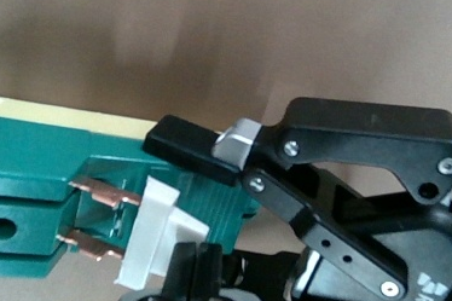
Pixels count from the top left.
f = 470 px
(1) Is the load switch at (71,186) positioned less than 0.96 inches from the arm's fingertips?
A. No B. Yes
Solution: A
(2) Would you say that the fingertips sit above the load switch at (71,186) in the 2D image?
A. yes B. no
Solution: B
